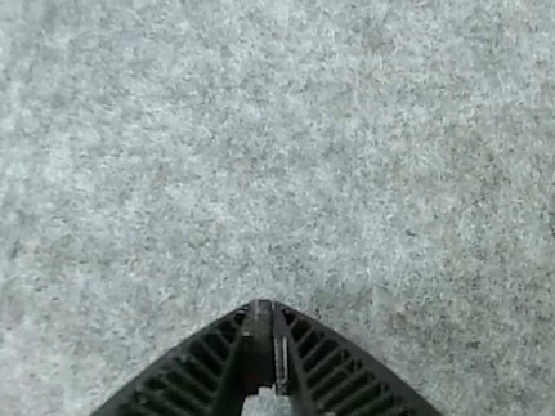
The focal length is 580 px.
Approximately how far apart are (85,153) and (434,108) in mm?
95

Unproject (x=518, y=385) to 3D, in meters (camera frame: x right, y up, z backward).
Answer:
(0.059, -0.044, -0.141)

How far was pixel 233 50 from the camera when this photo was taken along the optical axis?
166 mm

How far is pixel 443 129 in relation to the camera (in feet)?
0.520

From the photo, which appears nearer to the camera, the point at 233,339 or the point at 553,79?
the point at 233,339

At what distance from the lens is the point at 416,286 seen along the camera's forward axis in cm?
14.8

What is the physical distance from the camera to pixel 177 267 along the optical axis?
0.151 m

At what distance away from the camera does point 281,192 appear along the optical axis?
0.510 ft

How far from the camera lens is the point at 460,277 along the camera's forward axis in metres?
0.148

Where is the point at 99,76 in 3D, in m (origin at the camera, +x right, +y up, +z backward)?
(-0.049, 0.036, -0.165)

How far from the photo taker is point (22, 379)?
0.476 feet

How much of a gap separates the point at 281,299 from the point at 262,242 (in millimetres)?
16

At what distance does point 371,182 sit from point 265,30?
0.174 ft

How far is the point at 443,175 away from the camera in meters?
0.155

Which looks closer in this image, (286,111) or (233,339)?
(233,339)

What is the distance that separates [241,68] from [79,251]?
0.216 feet

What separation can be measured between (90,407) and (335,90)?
10.3cm

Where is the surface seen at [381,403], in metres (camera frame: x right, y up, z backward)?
(0.016, -0.031, -0.091)

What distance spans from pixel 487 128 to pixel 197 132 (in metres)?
0.079

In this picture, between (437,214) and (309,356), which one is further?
(437,214)

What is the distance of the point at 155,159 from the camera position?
15.9cm
